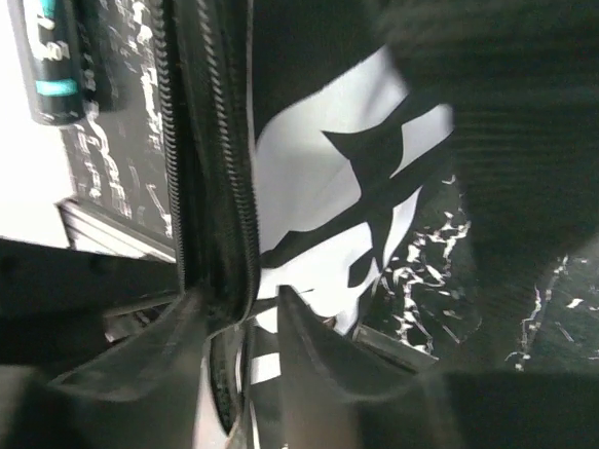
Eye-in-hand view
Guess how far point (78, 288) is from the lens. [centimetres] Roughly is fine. 13
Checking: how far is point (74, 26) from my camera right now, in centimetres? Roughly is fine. 43
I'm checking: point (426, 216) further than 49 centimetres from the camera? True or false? false
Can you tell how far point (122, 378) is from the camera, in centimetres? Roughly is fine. 7
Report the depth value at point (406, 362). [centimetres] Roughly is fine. 38
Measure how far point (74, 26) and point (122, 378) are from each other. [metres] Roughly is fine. 0.47
